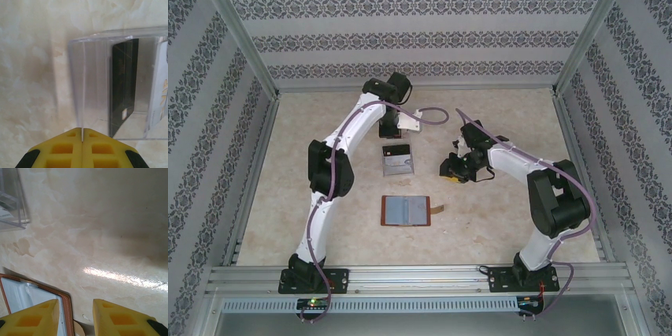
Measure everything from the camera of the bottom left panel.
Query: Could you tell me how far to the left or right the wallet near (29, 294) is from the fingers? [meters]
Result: Left by 0.069 meters.
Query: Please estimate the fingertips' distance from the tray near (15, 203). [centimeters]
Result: 13.7 centimeters.
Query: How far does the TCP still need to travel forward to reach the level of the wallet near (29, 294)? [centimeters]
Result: 9.2 centimeters.
